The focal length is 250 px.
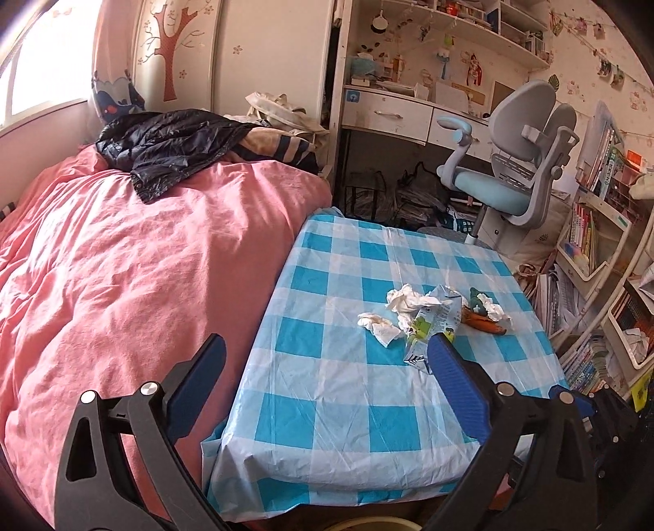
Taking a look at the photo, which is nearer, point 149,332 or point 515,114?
point 149,332

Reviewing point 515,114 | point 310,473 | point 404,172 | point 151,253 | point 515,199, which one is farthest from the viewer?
point 404,172

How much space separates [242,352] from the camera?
0.28 meters

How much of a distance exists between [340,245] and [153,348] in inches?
14.46

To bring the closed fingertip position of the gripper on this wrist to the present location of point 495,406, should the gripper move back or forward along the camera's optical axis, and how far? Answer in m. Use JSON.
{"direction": "back", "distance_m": 0.071}

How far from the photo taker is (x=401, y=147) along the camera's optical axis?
1.50 m

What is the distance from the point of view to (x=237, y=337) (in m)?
0.29

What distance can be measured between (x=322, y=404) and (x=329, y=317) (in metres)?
0.13

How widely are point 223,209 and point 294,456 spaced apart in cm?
42.7

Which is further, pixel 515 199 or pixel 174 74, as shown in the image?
pixel 174 74

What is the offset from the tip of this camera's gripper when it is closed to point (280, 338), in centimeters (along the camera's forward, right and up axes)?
(16.6, -5.5, -5.4)

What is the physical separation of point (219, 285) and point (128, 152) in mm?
801

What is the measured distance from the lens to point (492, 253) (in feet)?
1.77

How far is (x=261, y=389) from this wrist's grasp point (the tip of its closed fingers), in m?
0.16

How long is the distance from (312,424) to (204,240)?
291 millimetres

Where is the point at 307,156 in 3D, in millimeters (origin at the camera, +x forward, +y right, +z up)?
(810, -60, 376)

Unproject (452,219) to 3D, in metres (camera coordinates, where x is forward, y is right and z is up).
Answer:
(1.415, 0.795, 0.291)

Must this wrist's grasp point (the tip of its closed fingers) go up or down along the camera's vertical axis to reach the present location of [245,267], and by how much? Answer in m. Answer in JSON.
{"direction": "up", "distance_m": 0.032}

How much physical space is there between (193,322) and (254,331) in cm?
8.4

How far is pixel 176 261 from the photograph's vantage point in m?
0.30

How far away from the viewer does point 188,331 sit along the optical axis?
0.812ft

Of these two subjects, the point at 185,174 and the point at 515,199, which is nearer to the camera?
the point at 185,174

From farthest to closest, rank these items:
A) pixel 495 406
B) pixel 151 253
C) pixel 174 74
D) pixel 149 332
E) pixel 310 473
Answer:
pixel 174 74 → pixel 151 253 → pixel 149 332 → pixel 310 473 → pixel 495 406

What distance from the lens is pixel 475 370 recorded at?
0.08m

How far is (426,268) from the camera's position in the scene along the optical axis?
460 mm

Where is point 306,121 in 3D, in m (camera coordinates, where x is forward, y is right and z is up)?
(0.893, -0.075, 0.581)

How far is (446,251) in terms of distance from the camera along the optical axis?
0.52m
